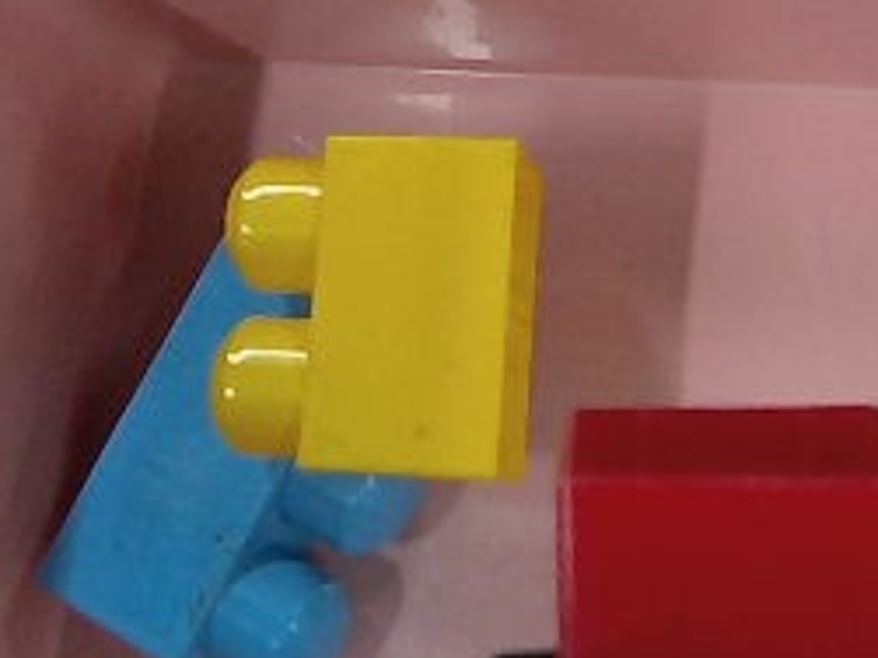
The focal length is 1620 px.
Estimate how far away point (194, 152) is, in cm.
38.2
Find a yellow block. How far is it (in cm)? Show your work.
Location: (411, 232)
Opposite edges: (367, 469), (387, 138)
Size in the image = √((387 − 367)² + (469 − 138)²) = 332 px
True size ≈ 6.2 cm
Distance = focal length × true size ÷ size in the image = 1620 × 6.2 ÷ 332 = 30.3 cm
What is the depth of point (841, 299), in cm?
34.5
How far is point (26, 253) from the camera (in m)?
0.344
